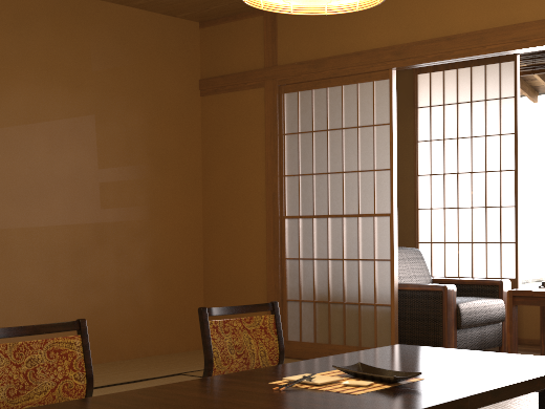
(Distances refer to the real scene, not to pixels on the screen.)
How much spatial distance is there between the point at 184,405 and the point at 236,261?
406 cm

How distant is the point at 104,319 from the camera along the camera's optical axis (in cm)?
652

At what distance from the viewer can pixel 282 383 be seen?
128 inches

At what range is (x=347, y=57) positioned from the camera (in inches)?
245

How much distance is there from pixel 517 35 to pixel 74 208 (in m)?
3.10

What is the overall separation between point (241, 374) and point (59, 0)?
3.72m

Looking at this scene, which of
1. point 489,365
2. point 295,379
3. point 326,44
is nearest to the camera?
point 295,379

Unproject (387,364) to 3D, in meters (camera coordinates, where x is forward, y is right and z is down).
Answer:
(3.68, 0.46, 0.64)

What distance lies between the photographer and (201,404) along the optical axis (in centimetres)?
290

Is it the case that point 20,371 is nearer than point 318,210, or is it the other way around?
point 20,371

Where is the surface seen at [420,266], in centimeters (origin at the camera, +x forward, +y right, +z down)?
(697, 112, 47)

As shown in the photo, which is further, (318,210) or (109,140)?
(318,210)

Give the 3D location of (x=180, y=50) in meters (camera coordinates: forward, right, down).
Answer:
(7.11, -0.68, -1.14)

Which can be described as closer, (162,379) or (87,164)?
(162,379)

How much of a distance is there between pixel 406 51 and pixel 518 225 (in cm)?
203

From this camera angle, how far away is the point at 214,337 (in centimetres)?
436

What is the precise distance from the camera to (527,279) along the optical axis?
9.61m

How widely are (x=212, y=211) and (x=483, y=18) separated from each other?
2.62m

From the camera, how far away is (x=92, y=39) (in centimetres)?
654

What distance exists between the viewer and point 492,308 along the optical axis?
6436mm

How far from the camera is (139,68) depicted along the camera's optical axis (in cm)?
682

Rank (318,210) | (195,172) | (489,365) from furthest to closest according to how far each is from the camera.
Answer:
(318,210)
(195,172)
(489,365)

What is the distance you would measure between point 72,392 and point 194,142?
363 centimetres
